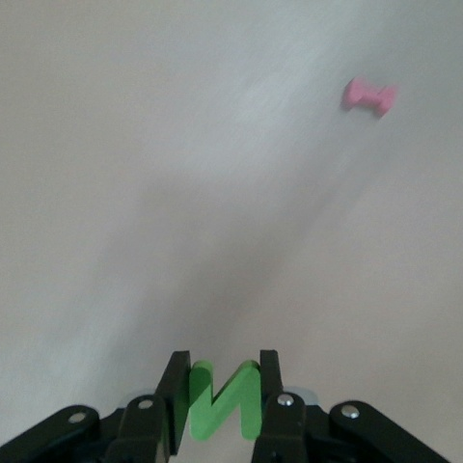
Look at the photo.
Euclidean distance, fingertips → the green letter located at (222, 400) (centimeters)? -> It measures 1.7 centimeters.
